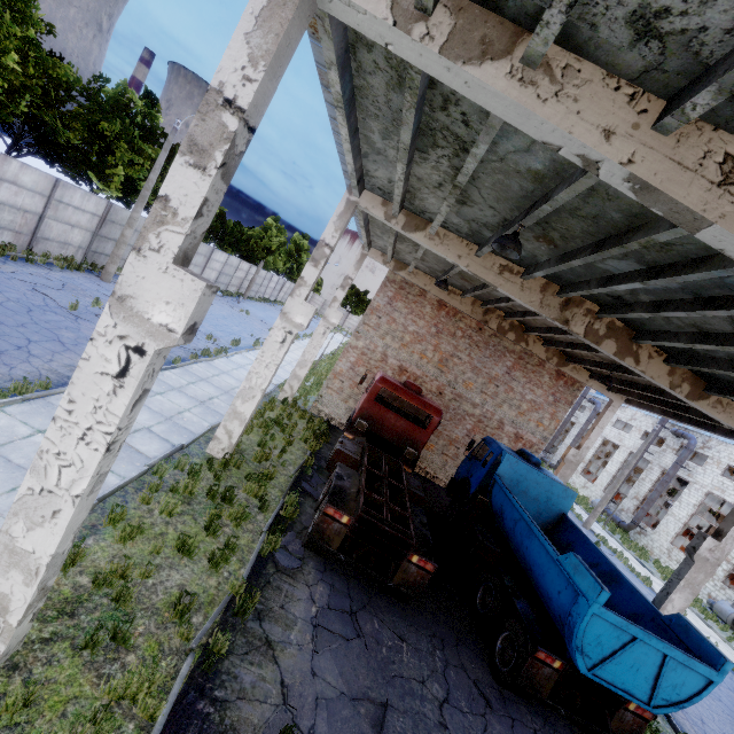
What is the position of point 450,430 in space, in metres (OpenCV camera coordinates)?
(3.98, 3.05, 17.58)

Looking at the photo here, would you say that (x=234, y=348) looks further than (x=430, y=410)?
Yes

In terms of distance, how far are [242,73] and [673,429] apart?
139 ft

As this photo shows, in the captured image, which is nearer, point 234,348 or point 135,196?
point 234,348

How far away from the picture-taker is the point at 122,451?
8242 mm

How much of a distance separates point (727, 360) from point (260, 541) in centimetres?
1048

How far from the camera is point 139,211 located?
18.7 metres

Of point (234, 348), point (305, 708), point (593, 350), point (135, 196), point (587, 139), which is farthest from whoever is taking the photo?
point (135, 196)

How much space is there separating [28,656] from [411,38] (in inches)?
301

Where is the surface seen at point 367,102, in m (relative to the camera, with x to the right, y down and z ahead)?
(0.01, -3.85, 5.35)

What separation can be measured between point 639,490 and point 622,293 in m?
36.0

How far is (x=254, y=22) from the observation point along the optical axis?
10.4ft

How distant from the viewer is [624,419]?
134 feet

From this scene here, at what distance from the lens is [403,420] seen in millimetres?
13633

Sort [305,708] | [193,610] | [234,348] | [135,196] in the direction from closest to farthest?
1. [305,708]
2. [193,610]
3. [234,348]
4. [135,196]

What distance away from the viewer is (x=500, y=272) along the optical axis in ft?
30.0

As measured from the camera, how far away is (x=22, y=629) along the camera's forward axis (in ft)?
13.5

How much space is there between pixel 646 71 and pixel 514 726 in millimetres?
10211

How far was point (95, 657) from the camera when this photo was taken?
4598 millimetres

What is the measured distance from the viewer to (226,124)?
10.7 feet

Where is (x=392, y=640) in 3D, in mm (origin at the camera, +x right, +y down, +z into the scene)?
(517, 5476, 7348)

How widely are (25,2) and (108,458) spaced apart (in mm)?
20573

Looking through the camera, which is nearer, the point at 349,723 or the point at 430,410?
the point at 349,723
